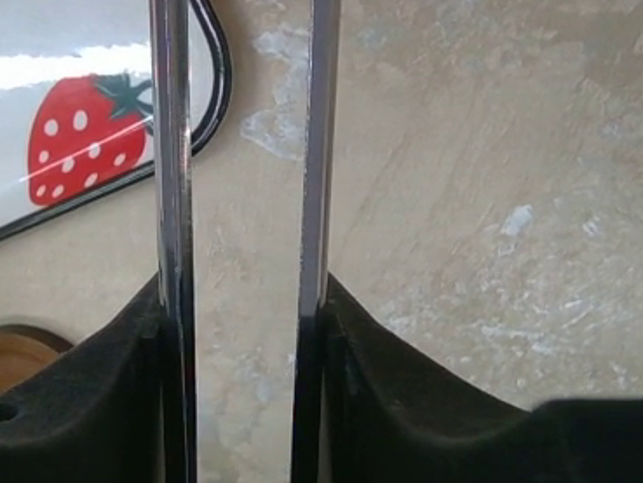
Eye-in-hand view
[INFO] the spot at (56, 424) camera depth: 7 centimetres
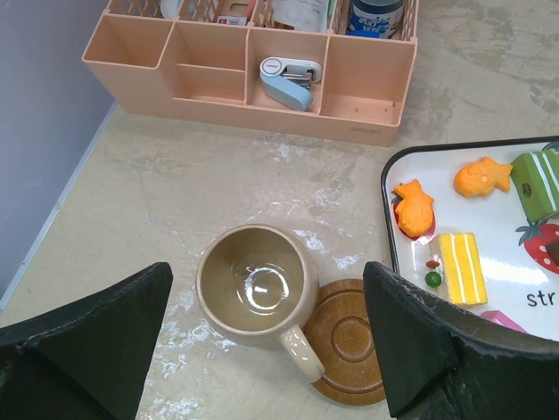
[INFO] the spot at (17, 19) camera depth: 35 centimetres
